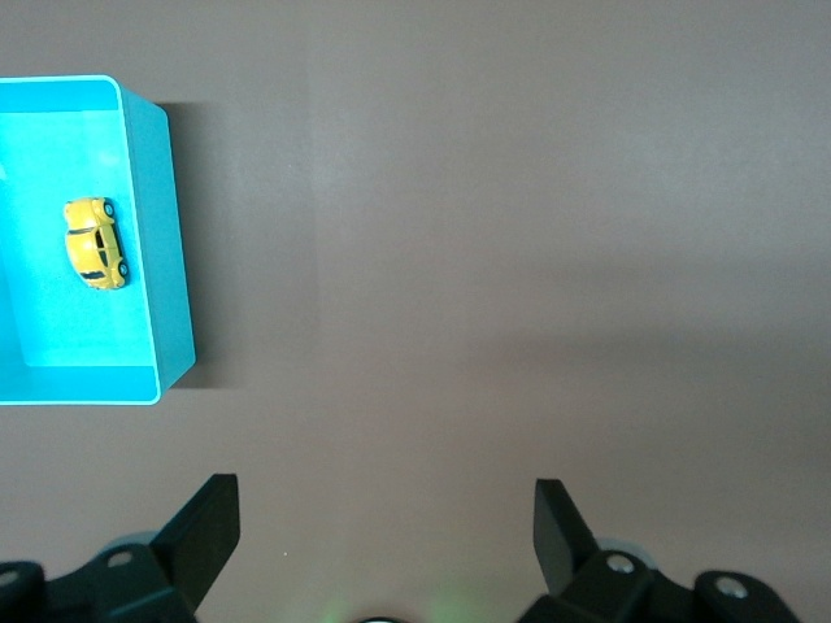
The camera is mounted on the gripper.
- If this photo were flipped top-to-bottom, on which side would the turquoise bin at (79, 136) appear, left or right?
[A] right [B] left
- [B]
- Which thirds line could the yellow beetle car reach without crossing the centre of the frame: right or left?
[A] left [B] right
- [A]
